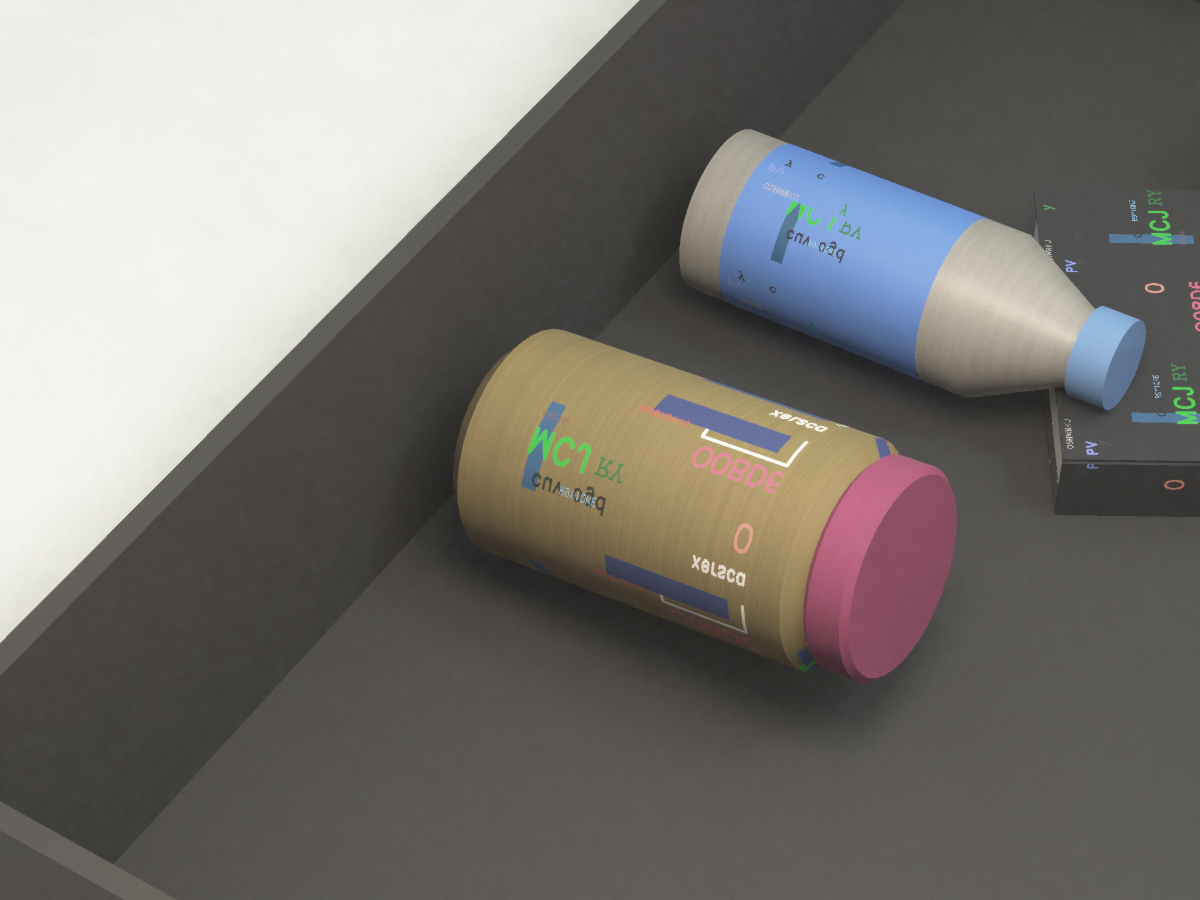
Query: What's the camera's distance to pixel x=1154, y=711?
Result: 110.2 cm
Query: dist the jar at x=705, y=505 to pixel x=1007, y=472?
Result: 15.6 cm
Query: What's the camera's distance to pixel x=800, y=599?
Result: 104.0 cm
